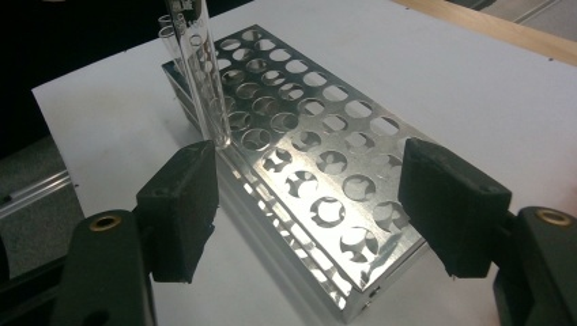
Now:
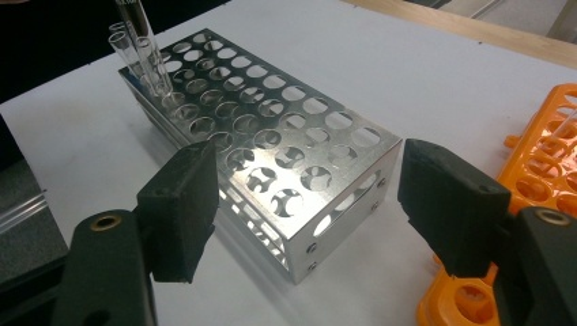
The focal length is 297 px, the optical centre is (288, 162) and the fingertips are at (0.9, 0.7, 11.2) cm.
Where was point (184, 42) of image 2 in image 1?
[232, 39]
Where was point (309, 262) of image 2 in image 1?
[363, 302]
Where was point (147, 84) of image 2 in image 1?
[191, 83]
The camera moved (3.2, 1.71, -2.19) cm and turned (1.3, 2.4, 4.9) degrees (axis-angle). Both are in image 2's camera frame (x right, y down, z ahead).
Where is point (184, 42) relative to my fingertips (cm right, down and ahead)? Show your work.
Match in image 1: (232, 39)
Lens distortion: small
Corrected for the turn = (232, 39) rotated by (-1.3, -2.4, -4.9) degrees = (210, 51)
Disparity in x = 210 − 184 = 26 px
Pixels from centre = 210 − 288 = -78 px
Depth = (focal length × move right − pixels from centre × move ahead) / disparity = (297 × 3.2 − (-78) × (-2.19)) / 26 = (950.4 − 170.82) / 26 = 779.58 / 26 = 30.0 cm
Right of the camera = (x − centre x) × depth / focal length = (184 − 288) × 30.0 / 297 = -10.5 cm
Down from the camera = (y − centre y) × depth / focal length = (42 − 162) × 30.0 / 297 = -12.1 cm
From the fingertips = (right, down, depth) − fingertips = (-10.5, -12.1, 30.0) − (0.9, 0.7, 11.2) = (-11.4, -12.8, 18.8) cm
If I closed now, would that point be between the fingertips? no
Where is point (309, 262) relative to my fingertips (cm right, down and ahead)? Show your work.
Match in image 1: (363, 302)
Lens distortion: small
Corrected for the turn = (363, 302) rotated by (-1.3, -2.4, -4.9) degrees = (363, 302)
Disparity in x = 363 − 309 = 54 px
Pixels from centre = 363 − 288 = 75 px
Depth = (focal length × move right − pixels from centre × move ahead) / disparity = (297 × 3.2 − 75 × (-2.19)) / 54 = (950.4 − (-164.25)) / 54 = 1114.65 / 54 = 20.6 cm
Right of the camera = (x − centre x) × depth / focal length = (309 − 288) × 20.6 / 297 = 1.5 cm
Down from the camera = (y − centre y) × depth / focal length = (262 − 162) × 20.6 / 297 = 6.9 cm
From the fingertips = (right, down, depth) − fingertips = (1.5, 6.9, 20.6) − (0.9, 0.7, 11.2) = (0.6, 6.2, 9.4) cm
If I closed now, would that point be between the fingertips? no
